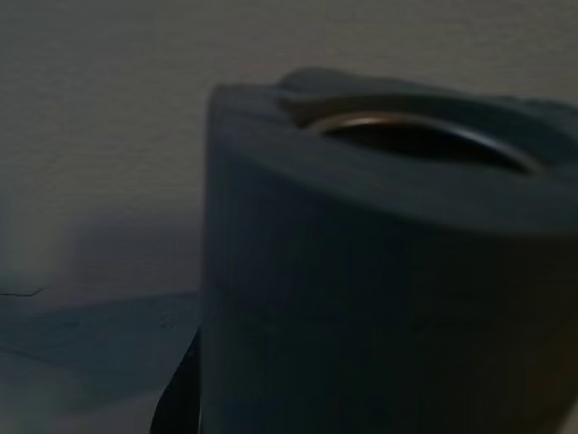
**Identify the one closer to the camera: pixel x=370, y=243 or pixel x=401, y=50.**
pixel x=370, y=243

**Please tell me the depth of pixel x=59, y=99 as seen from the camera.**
0.144 metres

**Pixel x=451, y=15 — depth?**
0.134 metres

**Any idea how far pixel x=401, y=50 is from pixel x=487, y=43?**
0.021 metres

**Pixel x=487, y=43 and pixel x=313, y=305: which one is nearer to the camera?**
pixel x=313, y=305

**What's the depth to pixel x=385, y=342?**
0.081 metres

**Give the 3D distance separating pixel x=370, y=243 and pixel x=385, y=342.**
0.016 metres

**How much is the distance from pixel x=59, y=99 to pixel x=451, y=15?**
0.105 metres

